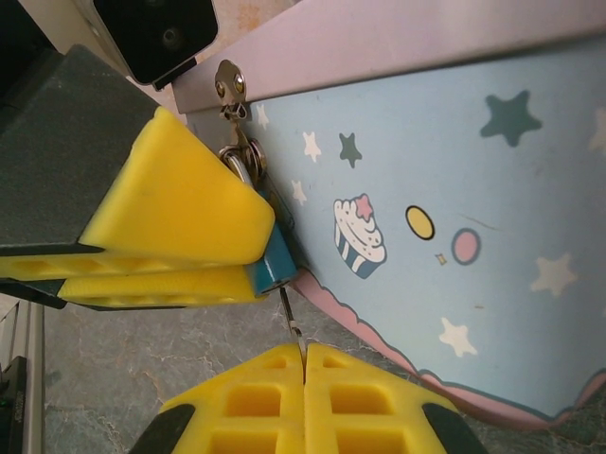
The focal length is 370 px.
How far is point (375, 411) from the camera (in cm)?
7.3
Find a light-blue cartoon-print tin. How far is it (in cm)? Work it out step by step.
Position in the image: (442, 191)
Edge pixels: (423, 71), (487, 416)
Apparent size = sqrt((487 - 423)**2 + (416 - 71)**2) = 351 px
Real size ~ 5.6 cm
Depth = focal length * real size / apparent size = 370 * 5.6 / 351 = 5.9 cm
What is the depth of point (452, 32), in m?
0.045
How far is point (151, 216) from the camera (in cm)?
7.8
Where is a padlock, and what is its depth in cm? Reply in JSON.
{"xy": [272, 271], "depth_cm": 9.3}
